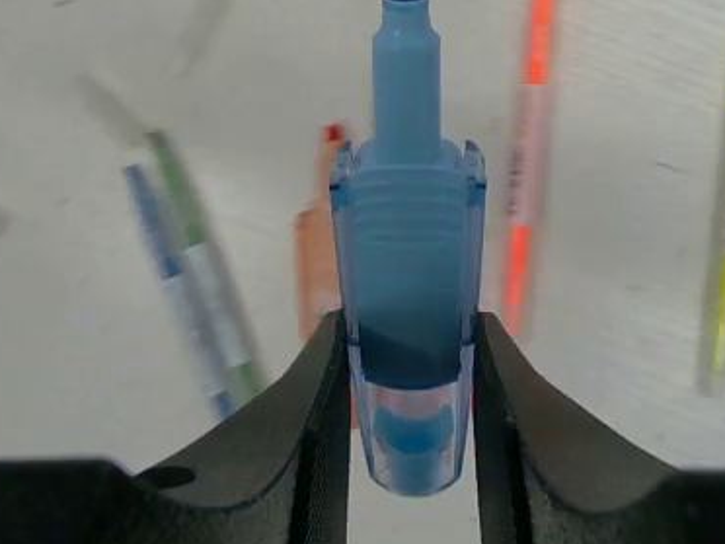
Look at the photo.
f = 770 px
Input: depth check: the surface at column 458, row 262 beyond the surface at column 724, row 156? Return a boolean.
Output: False
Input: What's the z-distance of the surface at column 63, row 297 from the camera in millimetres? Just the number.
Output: 316
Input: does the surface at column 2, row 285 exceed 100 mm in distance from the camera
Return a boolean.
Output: True
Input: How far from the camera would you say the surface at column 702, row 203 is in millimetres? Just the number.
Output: 255
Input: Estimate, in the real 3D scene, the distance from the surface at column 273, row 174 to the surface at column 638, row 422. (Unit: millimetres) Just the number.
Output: 162
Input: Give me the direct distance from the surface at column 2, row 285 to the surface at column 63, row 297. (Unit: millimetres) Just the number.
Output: 27
